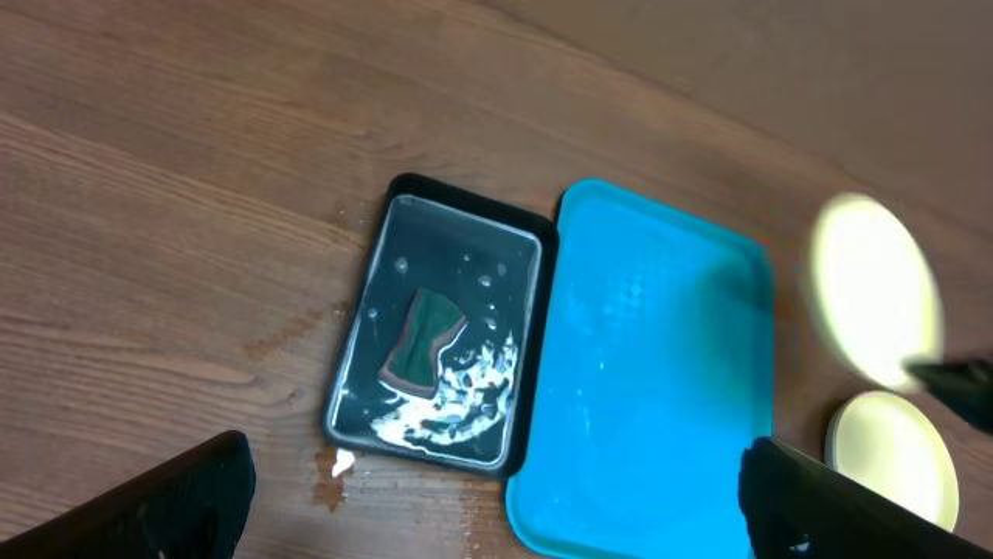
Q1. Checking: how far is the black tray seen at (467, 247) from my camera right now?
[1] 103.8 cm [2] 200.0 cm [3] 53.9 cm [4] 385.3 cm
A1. [3] 53.9 cm

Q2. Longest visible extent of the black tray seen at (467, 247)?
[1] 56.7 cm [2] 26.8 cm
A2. [2] 26.8 cm

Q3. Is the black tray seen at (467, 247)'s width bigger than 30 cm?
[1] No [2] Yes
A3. [1] No

